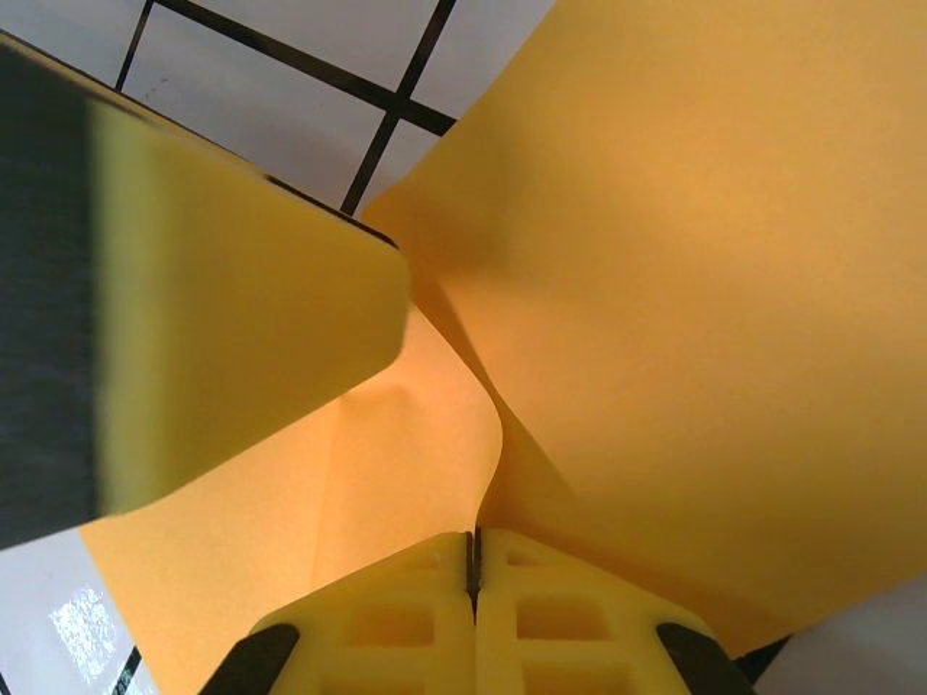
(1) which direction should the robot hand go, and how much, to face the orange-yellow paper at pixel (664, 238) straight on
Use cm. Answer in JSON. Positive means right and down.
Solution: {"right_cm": 2.8, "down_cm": -5.0}
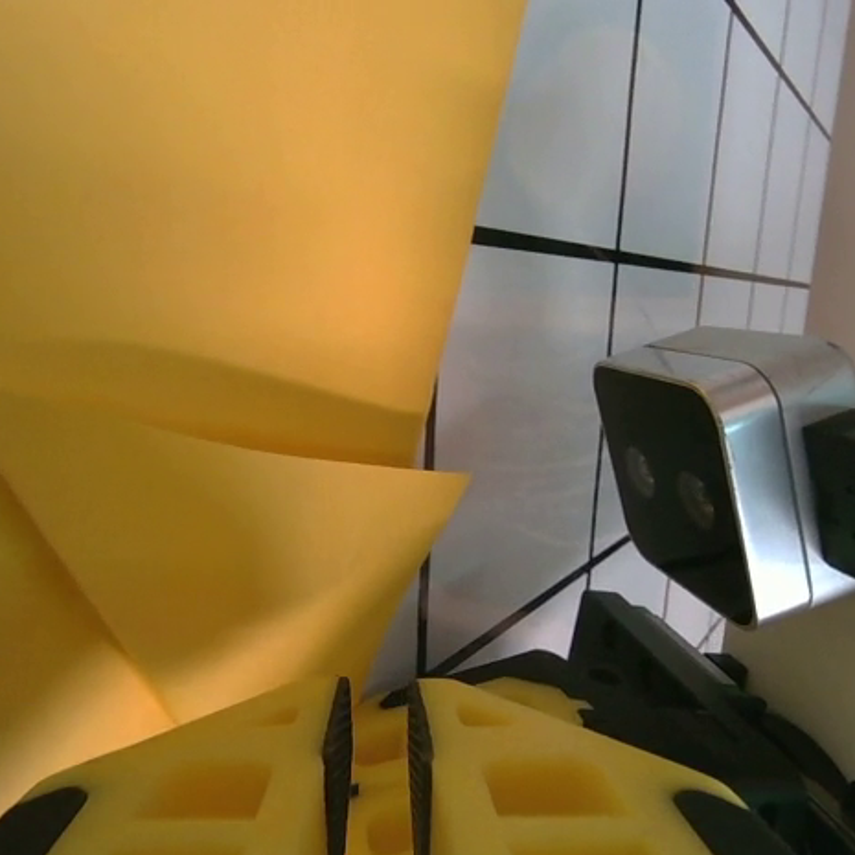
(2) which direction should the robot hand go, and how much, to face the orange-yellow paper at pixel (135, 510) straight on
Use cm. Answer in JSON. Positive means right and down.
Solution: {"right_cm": -3.3, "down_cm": -2.2}
